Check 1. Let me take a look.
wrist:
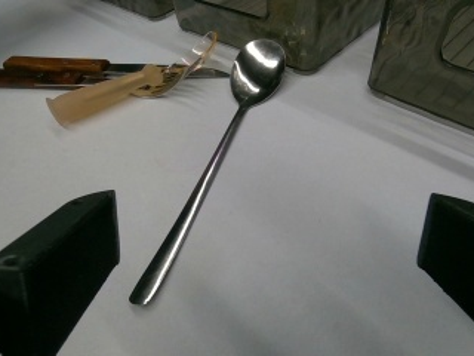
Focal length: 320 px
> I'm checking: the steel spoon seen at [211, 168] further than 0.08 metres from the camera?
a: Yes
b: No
a: Yes
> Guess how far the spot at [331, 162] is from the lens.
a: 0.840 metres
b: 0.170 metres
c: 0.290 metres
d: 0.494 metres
b: 0.170 metres
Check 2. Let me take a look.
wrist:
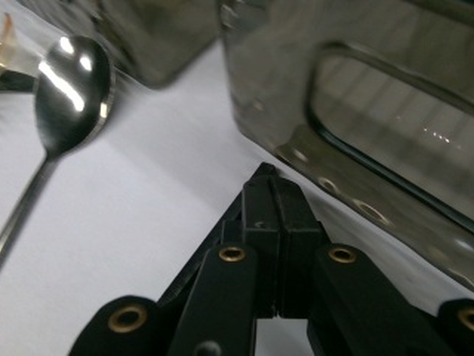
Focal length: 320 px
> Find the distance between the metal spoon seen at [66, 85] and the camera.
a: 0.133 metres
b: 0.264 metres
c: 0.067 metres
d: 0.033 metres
a: 0.133 metres
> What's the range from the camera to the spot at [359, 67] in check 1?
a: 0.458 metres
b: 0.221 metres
b: 0.221 metres
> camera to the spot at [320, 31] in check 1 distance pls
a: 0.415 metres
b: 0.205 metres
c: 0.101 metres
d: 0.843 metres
b: 0.205 metres
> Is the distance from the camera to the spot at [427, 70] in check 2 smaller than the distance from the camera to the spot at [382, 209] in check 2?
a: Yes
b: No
a: Yes
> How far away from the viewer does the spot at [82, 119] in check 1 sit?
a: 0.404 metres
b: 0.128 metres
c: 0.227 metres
c: 0.227 metres
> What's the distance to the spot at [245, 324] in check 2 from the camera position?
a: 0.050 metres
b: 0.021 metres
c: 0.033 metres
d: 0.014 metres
a: 0.050 metres
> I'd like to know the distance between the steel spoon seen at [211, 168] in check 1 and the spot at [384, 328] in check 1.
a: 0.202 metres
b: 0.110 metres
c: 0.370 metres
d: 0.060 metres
b: 0.110 metres
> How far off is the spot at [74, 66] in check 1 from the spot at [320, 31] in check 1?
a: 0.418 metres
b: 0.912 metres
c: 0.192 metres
c: 0.192 metres
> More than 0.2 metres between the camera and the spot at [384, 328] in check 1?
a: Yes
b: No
b: No
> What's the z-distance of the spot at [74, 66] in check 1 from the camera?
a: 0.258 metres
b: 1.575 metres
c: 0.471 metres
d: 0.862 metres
a: 0.258 metres
